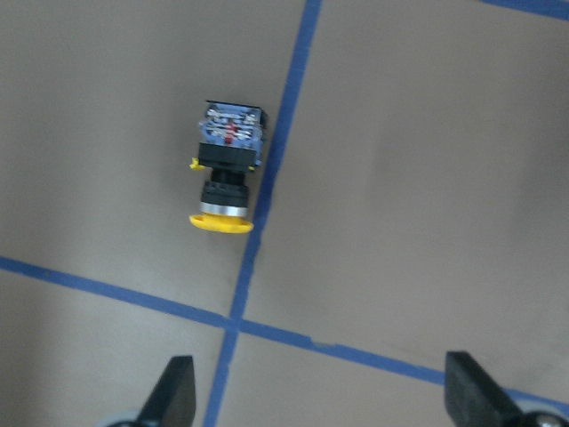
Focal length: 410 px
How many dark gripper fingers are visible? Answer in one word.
Two

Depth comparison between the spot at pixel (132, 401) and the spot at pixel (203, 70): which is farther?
the spot at pixel (132, 401)

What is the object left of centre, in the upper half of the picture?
It is a small dark object with a patterned blue block at one end and a yellow rim at the other.

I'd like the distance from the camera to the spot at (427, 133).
approx. 0.253 meters

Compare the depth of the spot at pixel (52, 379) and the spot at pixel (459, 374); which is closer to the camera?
the spot at pixel (459, 374)

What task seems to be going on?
The gripper seems to be approaching a small item on the flat surface, perhaps to pick it up.

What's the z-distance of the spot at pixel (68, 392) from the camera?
approx. 0.307 meters

